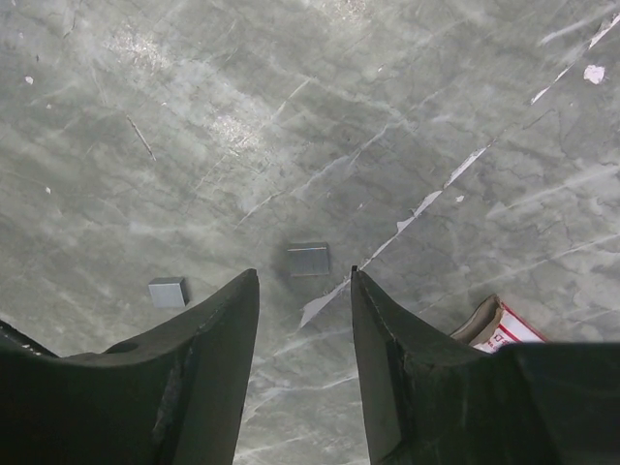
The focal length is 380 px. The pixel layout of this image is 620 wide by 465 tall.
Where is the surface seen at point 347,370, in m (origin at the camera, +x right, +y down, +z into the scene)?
(0.015, 0.068, 0.186)

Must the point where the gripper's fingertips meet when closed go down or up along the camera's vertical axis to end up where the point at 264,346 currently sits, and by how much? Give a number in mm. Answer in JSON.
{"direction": "down", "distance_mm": 38}

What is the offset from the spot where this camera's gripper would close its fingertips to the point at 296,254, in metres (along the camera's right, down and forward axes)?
(-0.003, -0.008, 0.016)

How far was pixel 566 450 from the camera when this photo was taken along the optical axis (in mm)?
28

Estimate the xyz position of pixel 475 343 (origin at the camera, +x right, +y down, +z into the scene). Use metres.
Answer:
(0.068, 0.049, 0.163)

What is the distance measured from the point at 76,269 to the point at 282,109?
4.84 inches

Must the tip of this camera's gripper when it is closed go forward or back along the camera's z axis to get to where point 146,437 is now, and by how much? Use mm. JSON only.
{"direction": "back", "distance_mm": 89}

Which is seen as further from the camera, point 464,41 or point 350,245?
point 350,245

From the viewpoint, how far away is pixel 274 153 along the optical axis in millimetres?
150

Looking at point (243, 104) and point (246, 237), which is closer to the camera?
point (243, 104)

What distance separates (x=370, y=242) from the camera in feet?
0.526

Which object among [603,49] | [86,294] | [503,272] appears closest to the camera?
[603,49]

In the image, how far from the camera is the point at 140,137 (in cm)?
15.2

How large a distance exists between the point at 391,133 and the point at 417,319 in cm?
7.6

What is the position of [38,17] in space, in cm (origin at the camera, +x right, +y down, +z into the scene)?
(-10.2, -7.8, 13.8)

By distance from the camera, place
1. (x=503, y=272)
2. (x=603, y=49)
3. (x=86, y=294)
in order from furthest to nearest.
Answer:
(x=86, y=294)
(x=503, y=272)
(x=603, y=49)

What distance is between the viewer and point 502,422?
0.034 m

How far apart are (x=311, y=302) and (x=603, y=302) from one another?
0.414ft

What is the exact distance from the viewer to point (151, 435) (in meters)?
0.061

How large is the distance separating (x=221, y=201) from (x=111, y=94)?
58 millimetres

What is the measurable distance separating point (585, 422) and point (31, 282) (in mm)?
220

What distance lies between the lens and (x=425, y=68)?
0.442 ft

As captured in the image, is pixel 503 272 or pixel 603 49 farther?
pixel 503 272

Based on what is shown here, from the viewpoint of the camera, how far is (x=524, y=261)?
15.8 centimetres

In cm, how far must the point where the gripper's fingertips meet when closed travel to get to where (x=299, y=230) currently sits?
2.2

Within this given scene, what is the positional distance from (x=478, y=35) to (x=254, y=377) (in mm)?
177

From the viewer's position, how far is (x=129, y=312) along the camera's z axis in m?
0.183
